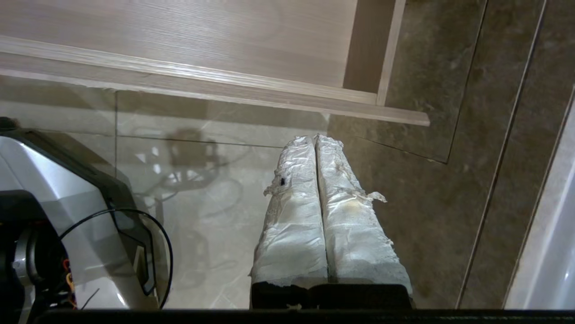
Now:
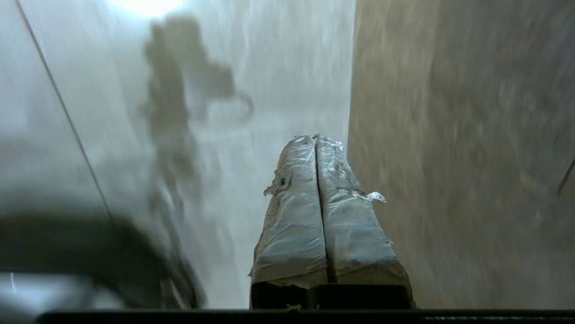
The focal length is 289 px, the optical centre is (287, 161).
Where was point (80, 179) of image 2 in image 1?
[104, 127]
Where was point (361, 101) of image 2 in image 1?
[329, 125]
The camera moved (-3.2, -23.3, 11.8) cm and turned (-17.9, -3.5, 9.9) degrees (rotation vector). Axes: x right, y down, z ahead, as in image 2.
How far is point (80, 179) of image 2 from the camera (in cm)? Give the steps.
In image 1: (104, 127)
Lens distortion: small
With the camera's turn undone = (104, 127) rotated by (17.9, 3.5, -9.9) degrees = (105, 66)
Shift in y = 66 - 179 = -113 px
Pixels from centre = 66 - 161 = -95 px
Depth = (focal length * move down - pixels from centre * move ahead) / shift = (289 * (-23.3) - (-95) * 11.8) / (-113) = (-6733.7 - (-1121)) / (-113) = -5612.7 / (-113) = 49.7 cm
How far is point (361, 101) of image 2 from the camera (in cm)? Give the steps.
In image 1: (329, 125)
Lens distortion: small
With the camera's turn undone = (329, 125) rotated by (17.9, 3.5, -9.9) degrees = (336, 16)
Shift in y = 16 - 101 = -85 px
Pixels from centre = 16 - 161 = -145 px
Depth = (focal length * move down - pixels from centre * move ahead) / shift = (289 * (-23.3) - (-145) * 11.8) / (-85) = (-6733.7 - (-1711)) / (-85) = -5022.7 / (-85) = 59.1 cm
